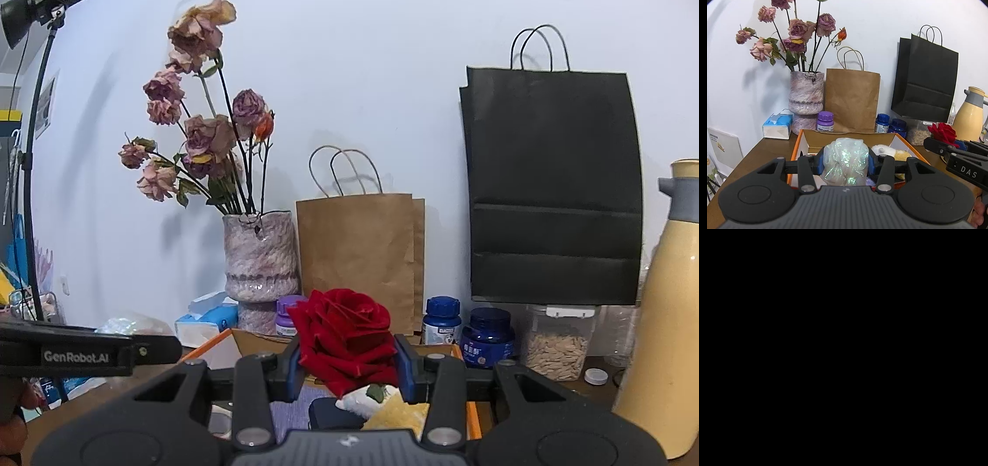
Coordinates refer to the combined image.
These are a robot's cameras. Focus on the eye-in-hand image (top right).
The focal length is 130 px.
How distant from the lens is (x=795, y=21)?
256mm

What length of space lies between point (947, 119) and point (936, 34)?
0.421 meters

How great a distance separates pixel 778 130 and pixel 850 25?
0.492 metres

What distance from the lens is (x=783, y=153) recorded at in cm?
35.8

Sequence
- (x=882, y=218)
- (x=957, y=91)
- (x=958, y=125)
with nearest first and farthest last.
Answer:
1. (x=882, y=218)
2. (x=958, y=125)
3. (x=957, y=91)

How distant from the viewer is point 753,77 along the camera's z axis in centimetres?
49.8

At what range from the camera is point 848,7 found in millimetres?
410

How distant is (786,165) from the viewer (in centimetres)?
9.1

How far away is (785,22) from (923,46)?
585 mm

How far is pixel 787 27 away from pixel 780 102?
0.349m

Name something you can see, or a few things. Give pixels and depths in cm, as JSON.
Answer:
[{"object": "white wall", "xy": [873, 26], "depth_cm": 44.3}, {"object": "orange box", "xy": [903, 140], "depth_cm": 39.6}, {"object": "worktop", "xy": [759, 151], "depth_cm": 33.6}, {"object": "crumpled iridescent wrapper", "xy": [846, 162], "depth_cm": 11.8}]

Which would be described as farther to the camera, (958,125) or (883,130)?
(883,130)

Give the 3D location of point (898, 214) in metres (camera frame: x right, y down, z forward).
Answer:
(0.021, 0.039, 0.039)

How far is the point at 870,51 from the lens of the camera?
48.4cm

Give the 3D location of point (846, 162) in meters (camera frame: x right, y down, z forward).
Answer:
(0.000, 0.042, 0.118)

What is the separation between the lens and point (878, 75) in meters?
0.461

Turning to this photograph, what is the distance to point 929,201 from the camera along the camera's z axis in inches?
1.63

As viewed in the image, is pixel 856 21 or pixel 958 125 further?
pixel 856 21
